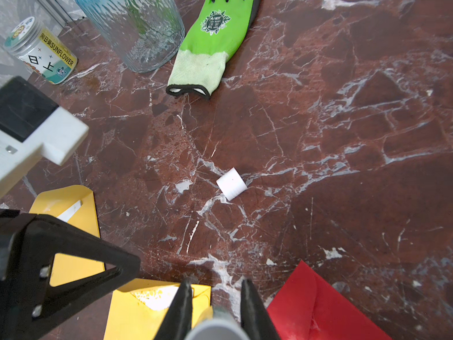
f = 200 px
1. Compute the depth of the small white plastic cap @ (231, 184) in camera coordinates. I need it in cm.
18.6
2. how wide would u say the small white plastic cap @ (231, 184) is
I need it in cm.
2.2
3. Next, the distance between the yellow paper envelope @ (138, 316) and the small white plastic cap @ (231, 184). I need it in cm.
14.9
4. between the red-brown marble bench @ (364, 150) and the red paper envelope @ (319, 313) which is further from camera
red-brown marble bench
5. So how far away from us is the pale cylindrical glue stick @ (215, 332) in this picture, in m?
0.066
